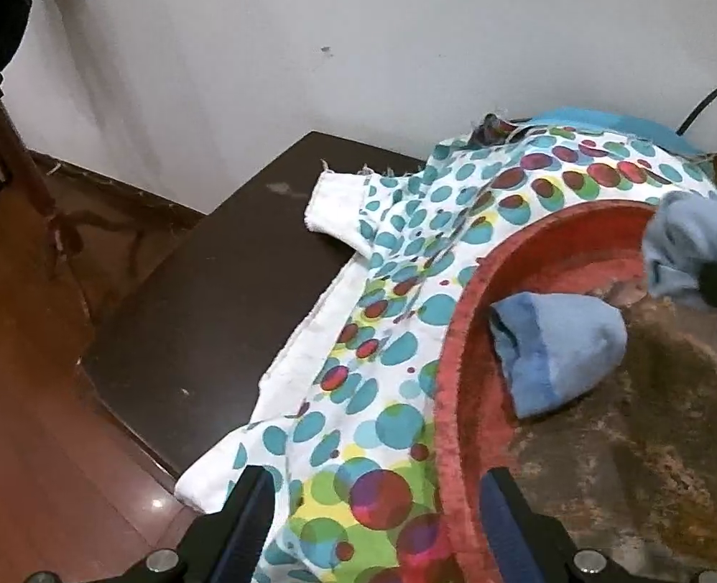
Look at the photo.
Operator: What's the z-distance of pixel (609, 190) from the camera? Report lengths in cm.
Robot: 29.7
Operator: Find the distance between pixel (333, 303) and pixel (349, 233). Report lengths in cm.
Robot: 8.4
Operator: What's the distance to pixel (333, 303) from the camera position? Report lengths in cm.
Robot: 44.8
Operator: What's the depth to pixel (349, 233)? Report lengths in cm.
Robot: 48.3
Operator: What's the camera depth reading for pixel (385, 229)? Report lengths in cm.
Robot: 46.8
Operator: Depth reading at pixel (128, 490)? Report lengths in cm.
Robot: 80.1
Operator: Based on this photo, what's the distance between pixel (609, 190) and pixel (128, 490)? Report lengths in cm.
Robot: 100.3
